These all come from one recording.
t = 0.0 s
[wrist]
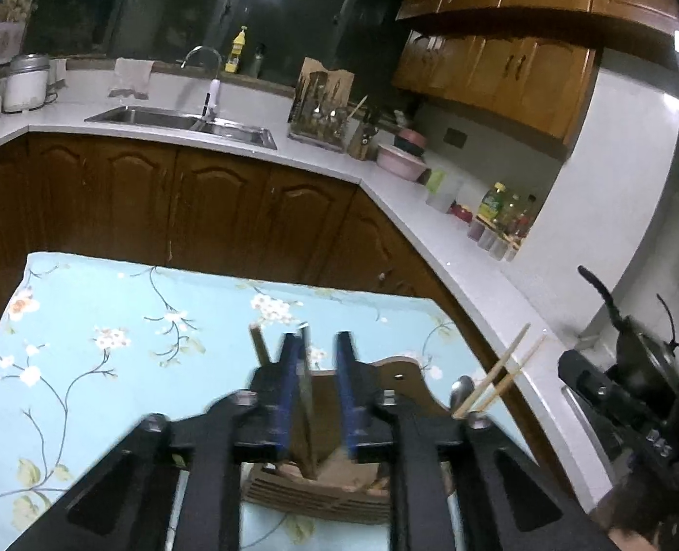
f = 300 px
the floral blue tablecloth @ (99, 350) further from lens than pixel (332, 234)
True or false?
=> false
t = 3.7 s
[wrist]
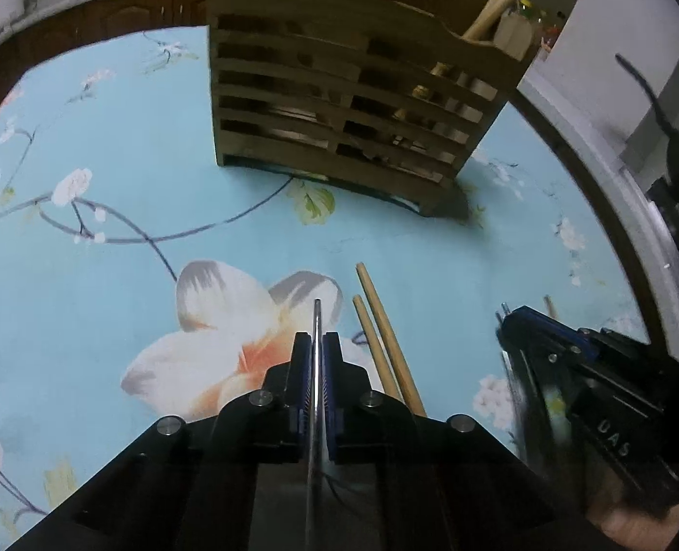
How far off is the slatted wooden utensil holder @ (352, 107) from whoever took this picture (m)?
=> 0.130
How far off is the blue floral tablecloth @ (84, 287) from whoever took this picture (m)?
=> 0.108
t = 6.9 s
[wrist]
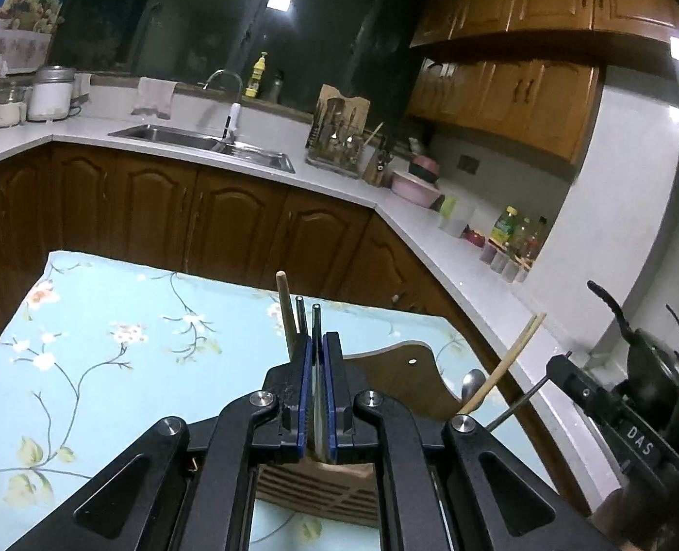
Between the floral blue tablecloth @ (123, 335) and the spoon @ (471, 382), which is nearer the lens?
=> spoon
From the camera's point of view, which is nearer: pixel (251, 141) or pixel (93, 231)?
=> pixel (93, 231)
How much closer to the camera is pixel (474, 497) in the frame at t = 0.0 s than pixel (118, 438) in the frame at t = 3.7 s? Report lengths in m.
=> 0.034
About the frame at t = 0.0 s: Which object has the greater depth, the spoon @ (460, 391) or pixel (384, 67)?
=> pixel (384, 67)
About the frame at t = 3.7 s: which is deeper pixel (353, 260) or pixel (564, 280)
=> pixel (564, 280)
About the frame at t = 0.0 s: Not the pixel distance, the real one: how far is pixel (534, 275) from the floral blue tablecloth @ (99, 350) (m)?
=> 1.010
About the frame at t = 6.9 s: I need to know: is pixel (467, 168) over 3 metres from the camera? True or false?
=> false
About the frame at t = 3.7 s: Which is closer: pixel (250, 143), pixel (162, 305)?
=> pixel (162, 305)
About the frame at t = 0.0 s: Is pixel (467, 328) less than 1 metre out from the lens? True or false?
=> true
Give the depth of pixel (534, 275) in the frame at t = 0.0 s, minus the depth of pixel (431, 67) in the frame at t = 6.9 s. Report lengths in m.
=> -0.613
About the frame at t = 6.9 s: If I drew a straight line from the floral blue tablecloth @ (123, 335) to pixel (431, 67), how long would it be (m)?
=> 1.871
